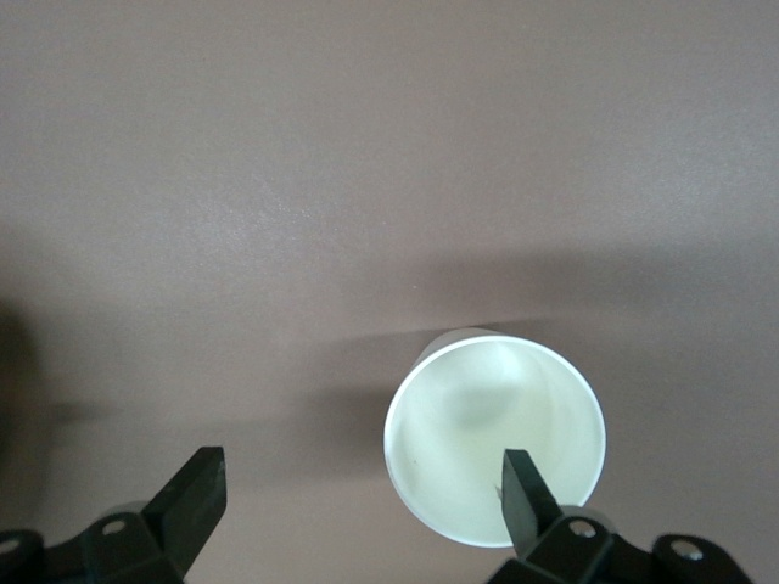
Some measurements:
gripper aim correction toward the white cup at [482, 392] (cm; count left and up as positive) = [-5.7, 0.5]
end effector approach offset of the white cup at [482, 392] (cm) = 8.3
